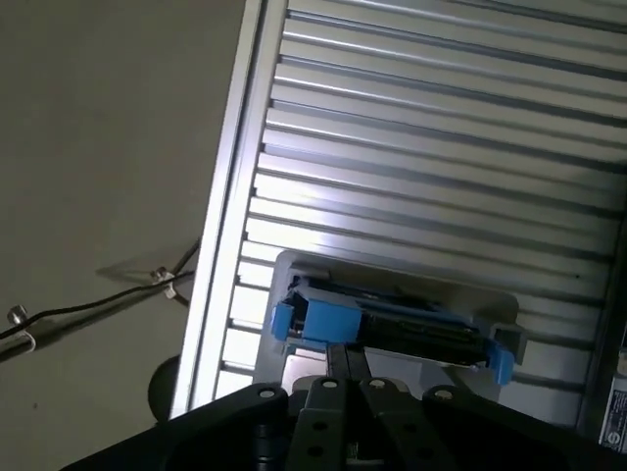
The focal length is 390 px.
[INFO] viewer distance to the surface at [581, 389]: 13.5 inches
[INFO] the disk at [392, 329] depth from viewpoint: 7.5 inches
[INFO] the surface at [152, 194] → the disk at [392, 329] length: 43.9 inches
